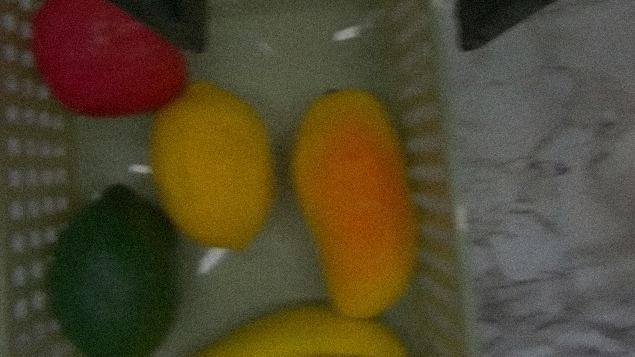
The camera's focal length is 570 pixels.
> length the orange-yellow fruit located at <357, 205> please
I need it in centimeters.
around 11.2 cm
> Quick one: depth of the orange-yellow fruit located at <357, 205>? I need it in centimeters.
around 28.0 cm
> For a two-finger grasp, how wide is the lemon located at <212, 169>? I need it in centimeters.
around 6.1 cm
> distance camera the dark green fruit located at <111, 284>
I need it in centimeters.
around 26.1 cm
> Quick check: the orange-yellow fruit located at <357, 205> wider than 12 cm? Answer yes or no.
no
